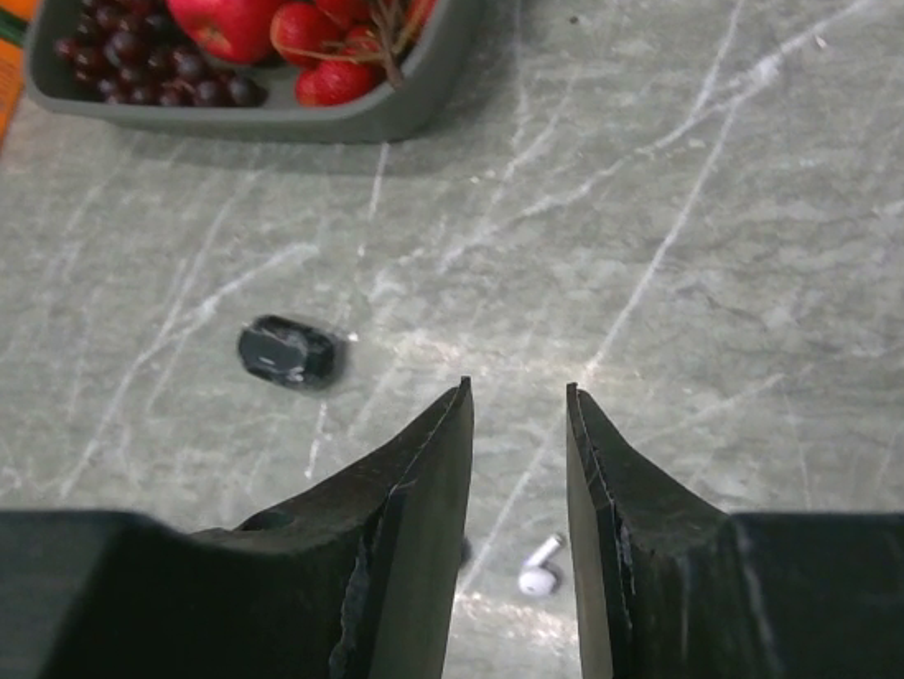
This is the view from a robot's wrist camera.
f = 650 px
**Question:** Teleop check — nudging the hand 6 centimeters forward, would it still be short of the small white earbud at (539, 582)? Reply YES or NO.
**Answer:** NO.

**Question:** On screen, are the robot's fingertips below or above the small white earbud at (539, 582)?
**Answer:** Above.

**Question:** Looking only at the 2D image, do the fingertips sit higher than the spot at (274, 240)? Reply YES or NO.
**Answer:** NO.

